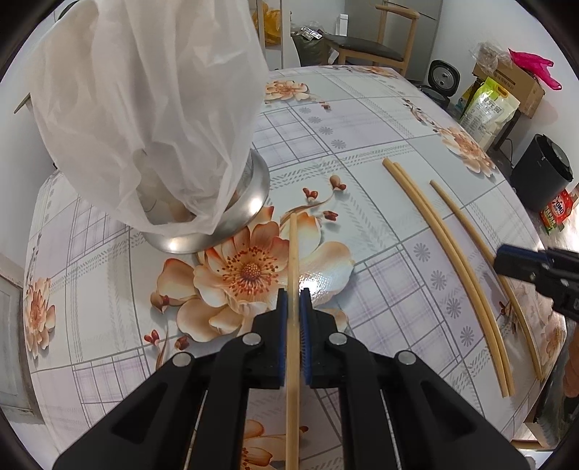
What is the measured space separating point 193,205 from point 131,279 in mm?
91

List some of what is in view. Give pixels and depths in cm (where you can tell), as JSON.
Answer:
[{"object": "white plastic bag", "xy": [152, 109], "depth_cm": 5.1}, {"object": "pale wooden chopstick", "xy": [294, 246], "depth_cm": 14.4}, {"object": "wooden chair", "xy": [366, 43]}, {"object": "steel utensil holder", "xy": [250, 206], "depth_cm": 15.2}, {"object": "cardboard box", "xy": [514, 87]}, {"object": "black bin", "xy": [543, 174]}]

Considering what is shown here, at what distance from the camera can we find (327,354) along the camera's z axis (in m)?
0.072

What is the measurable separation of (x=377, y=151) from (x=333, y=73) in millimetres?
221

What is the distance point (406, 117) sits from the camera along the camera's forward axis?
0.229m

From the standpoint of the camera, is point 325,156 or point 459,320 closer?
point 459,320

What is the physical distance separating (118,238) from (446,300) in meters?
0.261

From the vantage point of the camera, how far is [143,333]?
11.6 cm

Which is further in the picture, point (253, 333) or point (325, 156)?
point (325, 156)

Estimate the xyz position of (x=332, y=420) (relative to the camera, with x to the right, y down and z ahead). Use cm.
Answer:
(2.4, 9.8, 9.3)

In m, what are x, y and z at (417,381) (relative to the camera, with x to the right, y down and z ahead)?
(0.041, 0.044, 0.053)

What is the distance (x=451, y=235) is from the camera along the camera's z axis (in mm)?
142

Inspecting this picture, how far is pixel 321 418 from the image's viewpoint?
94 mm

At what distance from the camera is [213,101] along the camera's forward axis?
65 mm

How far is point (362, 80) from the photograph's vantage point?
0.282m

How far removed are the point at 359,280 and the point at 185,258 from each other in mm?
116

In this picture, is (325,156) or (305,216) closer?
(305,216)

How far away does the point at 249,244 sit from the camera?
0.477ft
